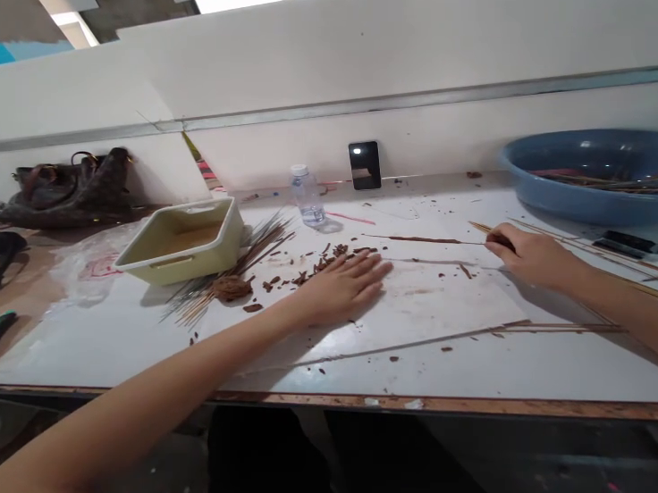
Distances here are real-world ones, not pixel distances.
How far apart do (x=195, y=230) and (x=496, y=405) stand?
688 millimetres

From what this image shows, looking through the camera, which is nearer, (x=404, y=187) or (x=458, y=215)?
(x=458, y=215)

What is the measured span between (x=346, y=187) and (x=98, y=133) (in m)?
0.69

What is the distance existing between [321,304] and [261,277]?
175 millimetres

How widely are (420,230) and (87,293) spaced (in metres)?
0.70

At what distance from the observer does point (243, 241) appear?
2.102 ft

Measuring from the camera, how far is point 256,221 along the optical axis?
2.385 ft

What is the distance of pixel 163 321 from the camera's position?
48.4 cm

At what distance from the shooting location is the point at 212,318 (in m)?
0.47

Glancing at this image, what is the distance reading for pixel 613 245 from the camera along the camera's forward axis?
45.7 centimetres

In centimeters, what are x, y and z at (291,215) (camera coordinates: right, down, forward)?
(-9.7, -10.9, 71.7)

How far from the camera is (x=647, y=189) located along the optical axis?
50.0 centimetres

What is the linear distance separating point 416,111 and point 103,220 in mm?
932

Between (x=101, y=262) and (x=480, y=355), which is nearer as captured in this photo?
(x=480, y=355)

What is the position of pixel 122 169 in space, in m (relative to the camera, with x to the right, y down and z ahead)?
(-0.584, -0.294, 0.780)

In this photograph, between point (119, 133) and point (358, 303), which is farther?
point (119, 133)

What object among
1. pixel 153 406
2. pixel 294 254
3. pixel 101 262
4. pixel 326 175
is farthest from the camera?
pixel 326 175

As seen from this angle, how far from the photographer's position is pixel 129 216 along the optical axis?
2.868 ft

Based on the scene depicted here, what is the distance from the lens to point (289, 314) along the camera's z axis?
370 millimetres

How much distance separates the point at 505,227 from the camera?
1.304 ft

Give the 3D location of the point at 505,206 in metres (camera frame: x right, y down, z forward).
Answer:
(0.403, -0.123, 0.609)

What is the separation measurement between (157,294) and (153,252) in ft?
0.59

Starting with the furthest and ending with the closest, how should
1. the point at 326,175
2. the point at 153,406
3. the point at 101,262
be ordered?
the point at 326,175
the point at 101,262
the point at 153,406
